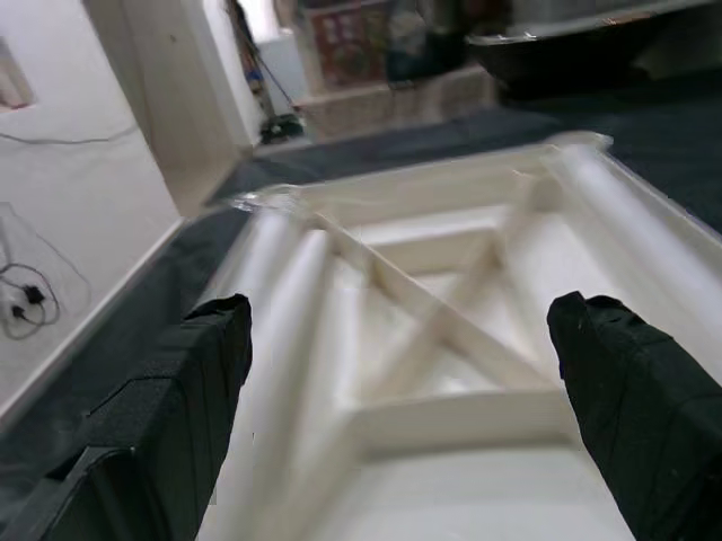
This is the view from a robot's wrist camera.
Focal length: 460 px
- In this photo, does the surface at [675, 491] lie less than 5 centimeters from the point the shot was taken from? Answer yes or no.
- No
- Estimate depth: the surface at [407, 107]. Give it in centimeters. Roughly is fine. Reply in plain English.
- The camera sees the surface at [407, 107] at a depth of 116 centimeters.
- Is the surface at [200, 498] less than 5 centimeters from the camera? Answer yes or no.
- No
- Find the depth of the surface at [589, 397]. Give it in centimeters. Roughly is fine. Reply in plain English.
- In camera coordinates, the surface at [589, 397] has a depth of 9 centimeters.
